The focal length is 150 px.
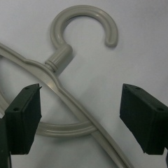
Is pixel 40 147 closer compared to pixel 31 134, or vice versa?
pixel 31 134

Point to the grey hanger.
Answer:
[25,64]

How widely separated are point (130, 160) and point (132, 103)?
0.198ft

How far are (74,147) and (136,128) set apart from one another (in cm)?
5.9

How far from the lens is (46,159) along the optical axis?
0.393 ft

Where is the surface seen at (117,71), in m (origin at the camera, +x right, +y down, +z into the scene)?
(0.031, -0.012, 0.146)

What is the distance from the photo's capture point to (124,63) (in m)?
0.149

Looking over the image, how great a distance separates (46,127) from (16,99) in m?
0.055

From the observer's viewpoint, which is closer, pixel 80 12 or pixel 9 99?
pixel 9 99

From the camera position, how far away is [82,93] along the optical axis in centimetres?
13.8

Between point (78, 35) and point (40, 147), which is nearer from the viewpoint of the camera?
point (40, 147)

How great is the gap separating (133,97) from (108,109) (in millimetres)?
48

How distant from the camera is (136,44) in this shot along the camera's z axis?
0.508 feet

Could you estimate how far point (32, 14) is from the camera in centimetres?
15.9

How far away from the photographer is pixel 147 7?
6.59 inches

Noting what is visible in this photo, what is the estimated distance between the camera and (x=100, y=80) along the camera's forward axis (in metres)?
0.142

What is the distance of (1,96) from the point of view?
0.421 ft

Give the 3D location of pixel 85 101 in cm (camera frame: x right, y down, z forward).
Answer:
(0.1, 1.6, 13.6)
